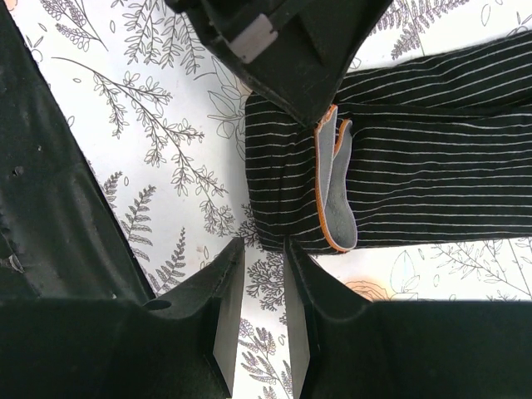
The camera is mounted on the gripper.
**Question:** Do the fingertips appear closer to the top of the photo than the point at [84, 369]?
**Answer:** Yes

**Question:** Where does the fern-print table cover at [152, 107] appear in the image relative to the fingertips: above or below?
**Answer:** Above

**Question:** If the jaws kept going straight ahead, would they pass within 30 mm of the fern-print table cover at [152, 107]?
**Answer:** No

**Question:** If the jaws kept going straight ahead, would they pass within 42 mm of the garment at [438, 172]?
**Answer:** No

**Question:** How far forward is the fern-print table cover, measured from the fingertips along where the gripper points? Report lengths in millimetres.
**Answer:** Approx. 69 mm

